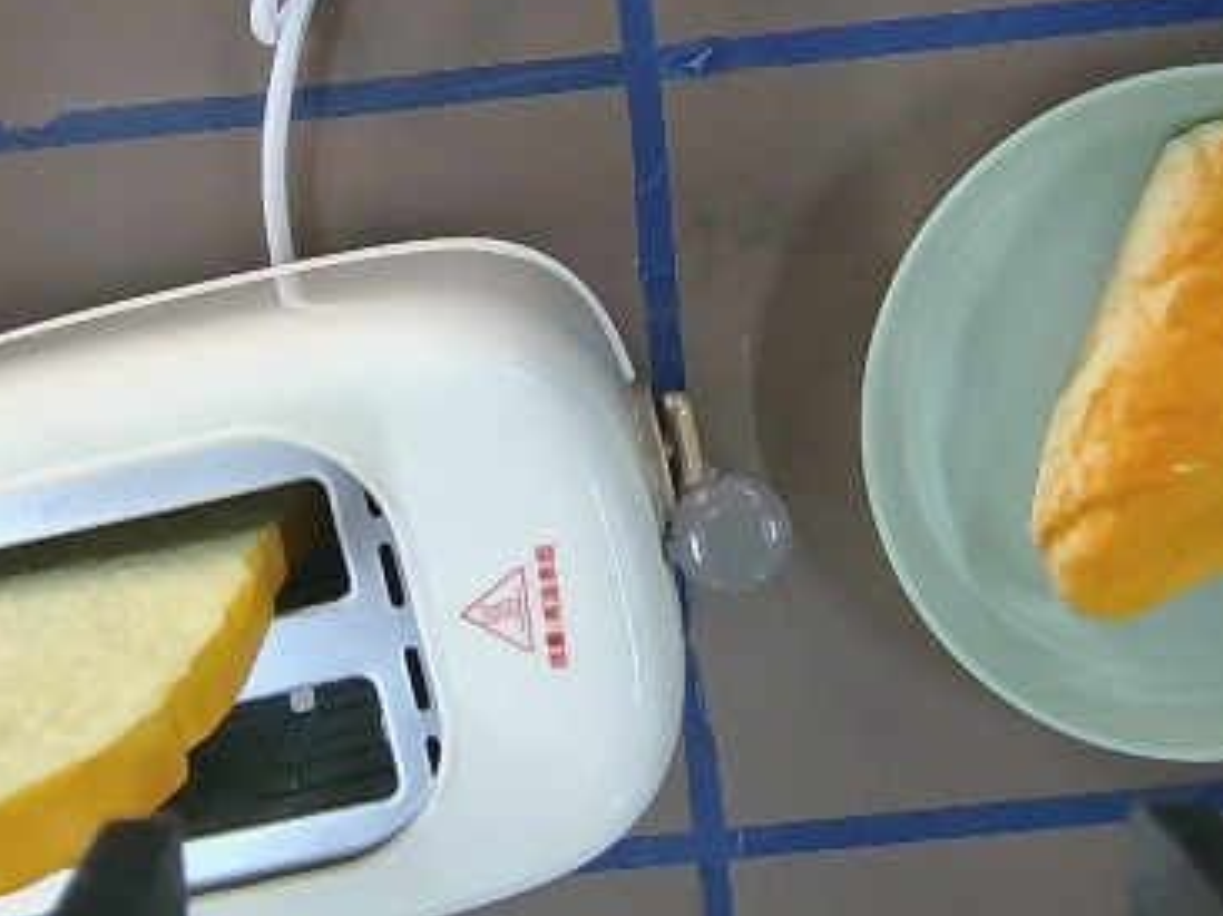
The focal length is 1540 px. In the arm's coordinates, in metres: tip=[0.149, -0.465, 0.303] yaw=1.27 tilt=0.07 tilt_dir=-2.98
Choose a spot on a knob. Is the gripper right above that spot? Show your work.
Knob: at (733, 533)
Going straight down, the gripper lands at: (618, 554)
Gap right in the image ≈ 0.024 m
Gap up in the image ≈ 0.000 m
Image right, in the arm's axes = (cos(yaw), sin(yaw)) = (cos(1.27), sin(1.27)) = (0.296, 0.955)
Image up, in the arm's axes = (-sin(yaw), cos(yaw)) = (-0.955, 0.296)
Move = gap right × image right + gap up × image up = 0.024 × (0.296, 0.955) + 0.000 × (-0.955, 0.296) = (0.007, 0.023) m
New position = tip + move = (0.149, -0.465) + (0.007, 0.023) = (0.156, -0.442) m
Distance to move = √(0.007² + 0.023²) = 0.024 m
Lined up (within 0.02 m)? 0.024 ≥ 0.02, so no
